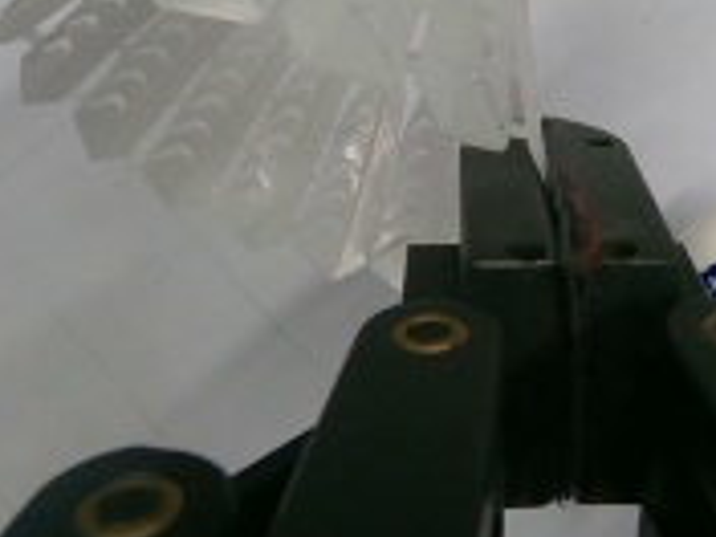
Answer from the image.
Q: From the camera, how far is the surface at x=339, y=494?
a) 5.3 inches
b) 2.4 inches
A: b) 2.4 inches
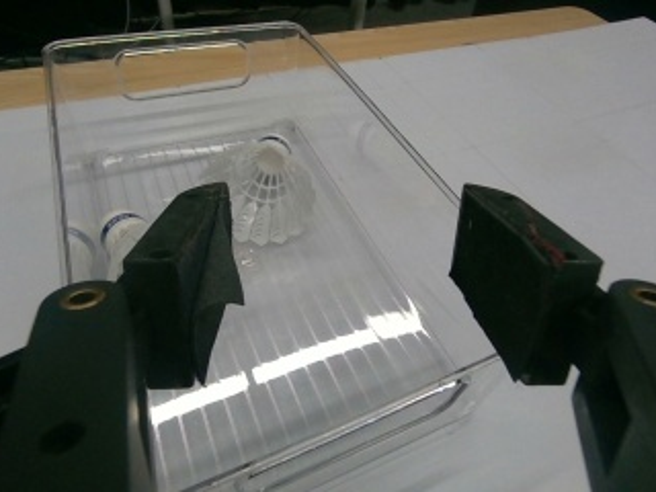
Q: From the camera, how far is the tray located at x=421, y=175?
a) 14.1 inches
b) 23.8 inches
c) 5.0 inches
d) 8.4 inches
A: d) 8.4 inches
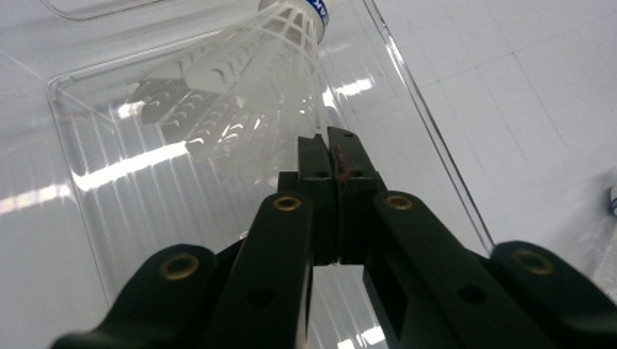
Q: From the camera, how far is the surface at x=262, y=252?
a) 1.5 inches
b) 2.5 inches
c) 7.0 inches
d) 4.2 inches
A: b) 2.5 inches
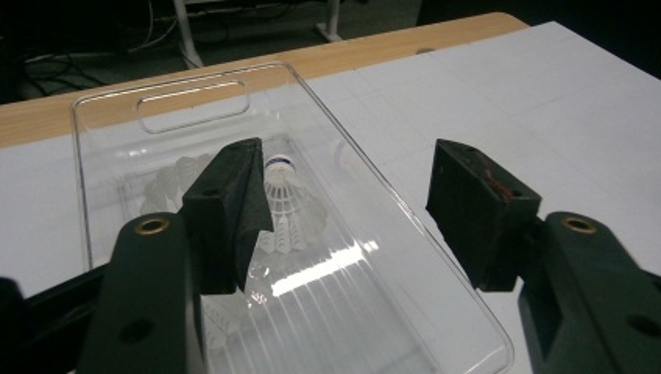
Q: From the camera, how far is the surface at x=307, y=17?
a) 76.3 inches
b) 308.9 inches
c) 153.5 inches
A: a) 76.3 inches
